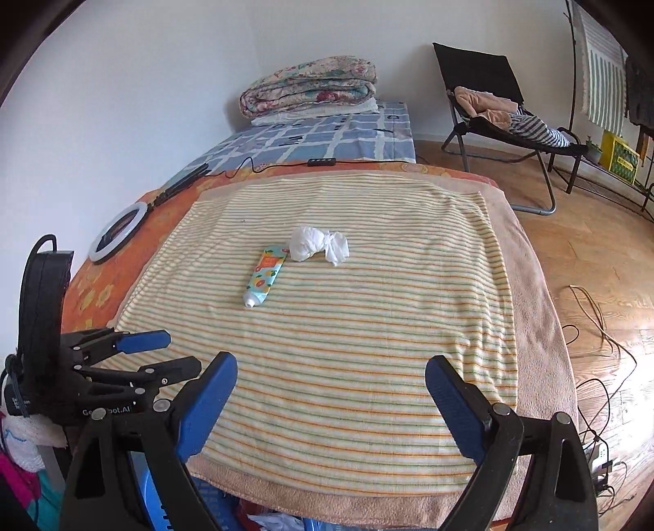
Let me know whether the point at x=338, y=359 is farther from the camera than 34 centimeters.
nope

how far is it the point at x=544, y=299 to the point at x=431, y=228
[centimetres] Number only.
19.3

I'd like the distance from the camera to the point at x=387, y=73. [centimetres] Number only.
120.1

Calculate the distance from the point at x=518, y=231 to the point at x=181, y=291. [centimetres] Number only.
54.4

In this image, which is closer: the point at x=501, y=270 or the point at x=431, y=228?
point at x=501, y=270

Hey, which is nearer the camera, the point at x=544, y=299 or the point at x=518, y=231?
point at x=544, y=299

